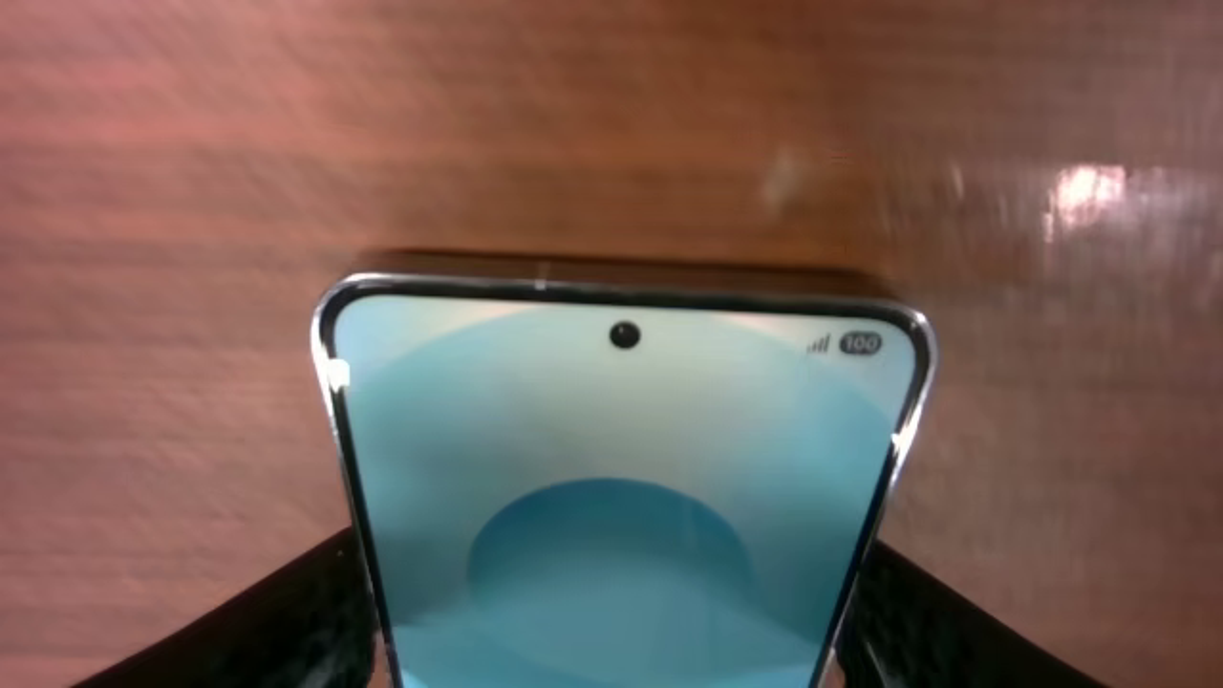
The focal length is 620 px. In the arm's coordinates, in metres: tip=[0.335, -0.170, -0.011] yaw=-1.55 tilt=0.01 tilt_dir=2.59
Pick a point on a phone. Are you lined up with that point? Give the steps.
Phone: pixel (625, 429)
Going straight down, the gripper lands at: (606, 565)
Error right in the picture ≈ 0.003 m
Error up in the picture ≈ 0.032 m
Picture right, in the arm's axes = (cos(yaw), sin(yaw)) = (cos(-1.55), sin(-1.55)) = (0.021, -1.000)
Picture up, in the arm's axes = (-sin(yaw), cos(yaw)) = (1.000, 0.021)
Move = error right × picture right + error up × picture up = 0.003 × (0.021, -1.000) + 0.032 × (1.000, 0.021) = (0.032, -0.002) m
New position = tip + move = (0.335, -0.170) + (0.032, -0.002) = (0.367, -0.172) m
Distance to move = √(0.032² + (-0.002)²) = 0.032 m
Lined up (within 0.02 m)? 0.032 ≥ 0.02, so no
